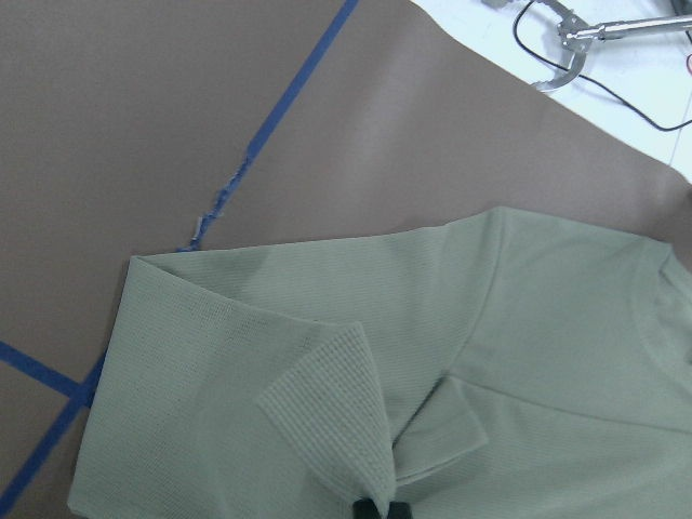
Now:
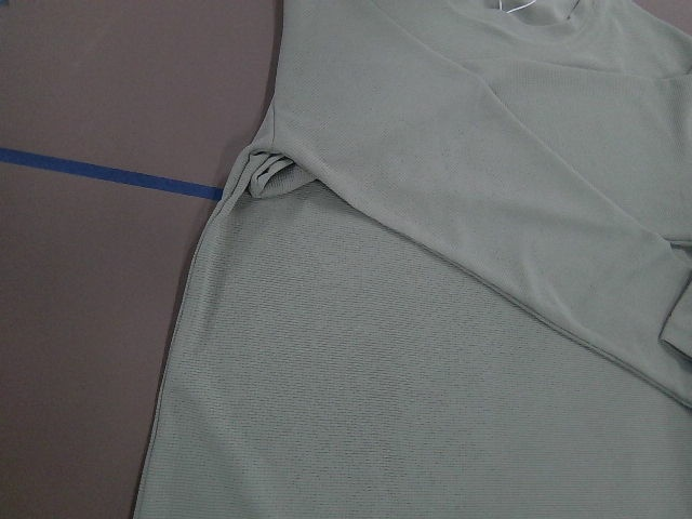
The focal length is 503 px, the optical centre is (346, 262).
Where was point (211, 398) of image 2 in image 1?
out of view
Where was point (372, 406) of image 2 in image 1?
out of view
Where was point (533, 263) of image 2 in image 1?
out of view
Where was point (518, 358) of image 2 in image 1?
out of view
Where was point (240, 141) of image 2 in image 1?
hidden
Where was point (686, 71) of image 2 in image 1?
out of view
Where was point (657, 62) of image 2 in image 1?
out of view
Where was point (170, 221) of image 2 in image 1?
out of view
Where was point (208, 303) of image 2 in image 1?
out of view
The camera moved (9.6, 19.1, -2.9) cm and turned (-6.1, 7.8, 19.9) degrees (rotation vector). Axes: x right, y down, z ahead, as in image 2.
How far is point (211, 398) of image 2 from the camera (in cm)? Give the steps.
Match in image 1: out of view, so can't triangulate
Depth ≈ 34.0 cm
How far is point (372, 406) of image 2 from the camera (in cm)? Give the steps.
Match in image 1: out of view, so can't triangulate
Depth ≈ 36.7 cm
